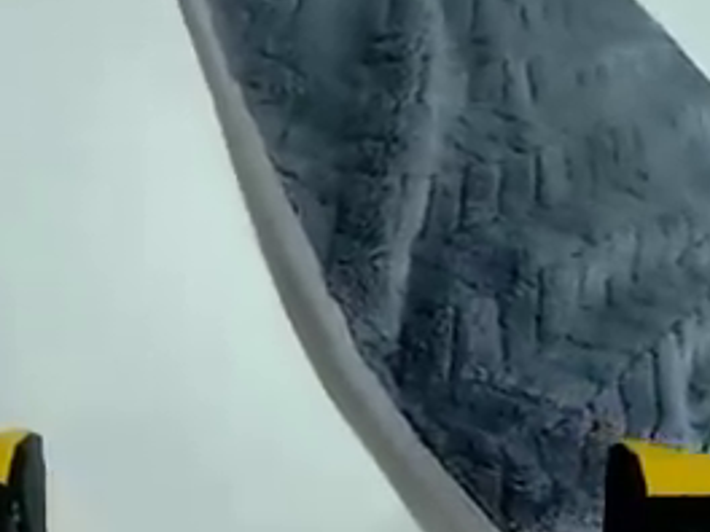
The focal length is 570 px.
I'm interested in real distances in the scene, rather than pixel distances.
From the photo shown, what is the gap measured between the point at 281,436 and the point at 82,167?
0.348 feet

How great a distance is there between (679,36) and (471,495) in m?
0.39

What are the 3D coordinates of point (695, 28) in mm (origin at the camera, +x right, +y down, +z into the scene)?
(297, -190, 390)

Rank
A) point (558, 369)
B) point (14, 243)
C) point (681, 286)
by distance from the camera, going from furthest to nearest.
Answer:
1. point (681, 286)
2. point (558, 369)
3. point (14, 243)

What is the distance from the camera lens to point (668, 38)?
13.24 inches

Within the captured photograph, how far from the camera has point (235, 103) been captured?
0.655ft

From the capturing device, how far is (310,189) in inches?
7.36

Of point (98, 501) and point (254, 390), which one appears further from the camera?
point (254, 390)

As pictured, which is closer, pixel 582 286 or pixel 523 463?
pixel 523 463

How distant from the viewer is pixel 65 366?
5.49 inches

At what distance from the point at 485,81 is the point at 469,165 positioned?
2.11 inches

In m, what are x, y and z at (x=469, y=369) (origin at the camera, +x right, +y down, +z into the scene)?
(0.034, 0.032, 0.168)

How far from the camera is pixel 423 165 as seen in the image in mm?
200

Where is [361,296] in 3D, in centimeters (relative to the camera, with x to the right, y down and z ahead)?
(0.2, 1.0, 17.3)

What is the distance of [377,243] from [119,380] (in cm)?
8.9

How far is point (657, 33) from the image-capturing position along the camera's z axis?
334 mm

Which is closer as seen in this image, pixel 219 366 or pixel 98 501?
pixel 98 501

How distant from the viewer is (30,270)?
0.486ft

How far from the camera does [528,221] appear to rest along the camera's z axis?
0.669 ft

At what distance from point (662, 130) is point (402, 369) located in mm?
210

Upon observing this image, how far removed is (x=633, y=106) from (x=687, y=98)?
0.07 m

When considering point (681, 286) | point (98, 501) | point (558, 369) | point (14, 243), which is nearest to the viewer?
point (98, 501)

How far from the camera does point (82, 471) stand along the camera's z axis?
128mm
